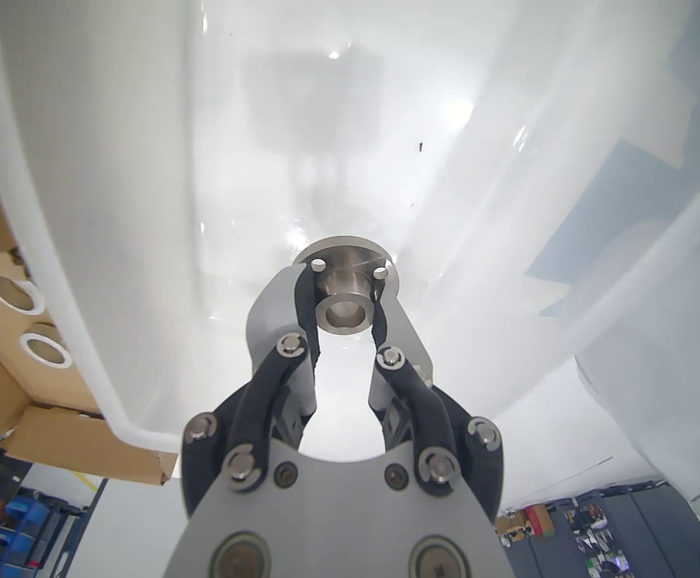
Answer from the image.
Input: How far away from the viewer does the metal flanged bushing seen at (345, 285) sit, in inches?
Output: about 5.2 inches
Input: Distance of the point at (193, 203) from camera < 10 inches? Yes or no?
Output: yes
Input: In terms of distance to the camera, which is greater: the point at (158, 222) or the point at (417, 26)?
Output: the point at (158, 222)
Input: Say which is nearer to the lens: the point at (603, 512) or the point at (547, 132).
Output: the point at (547, 132)
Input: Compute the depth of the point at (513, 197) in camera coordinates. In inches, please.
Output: about 6.4 inches
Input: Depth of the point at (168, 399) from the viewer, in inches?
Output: about 7.3 inches
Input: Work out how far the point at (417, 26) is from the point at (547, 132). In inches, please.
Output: about 3.6 inches
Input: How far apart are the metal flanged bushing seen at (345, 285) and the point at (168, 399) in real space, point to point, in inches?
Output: about 6.3 inches
